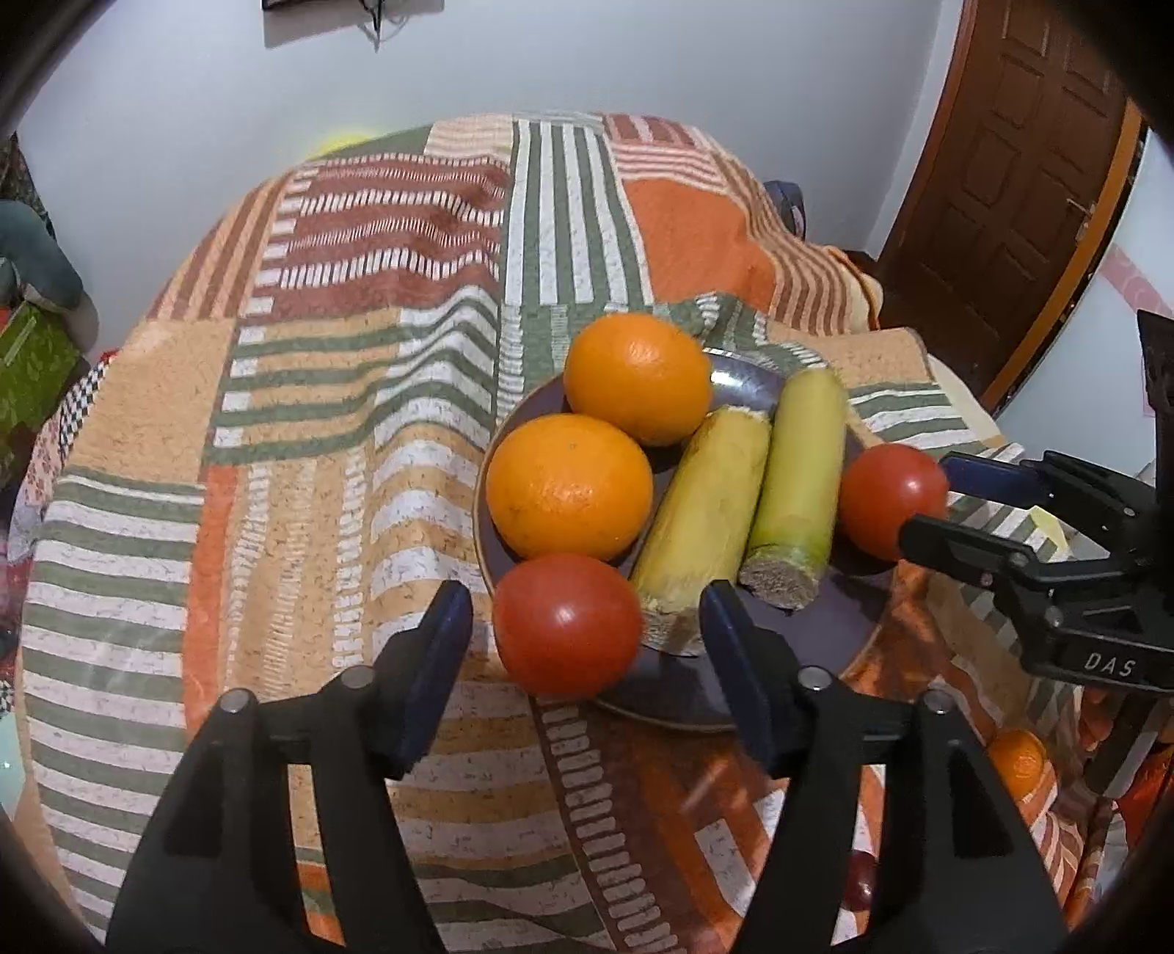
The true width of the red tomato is 4.5 cm.
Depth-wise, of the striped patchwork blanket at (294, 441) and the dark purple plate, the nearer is the dark purple plate.
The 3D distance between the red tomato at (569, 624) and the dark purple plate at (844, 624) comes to 12.0 cm.
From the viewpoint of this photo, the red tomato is 12.2 cm away.
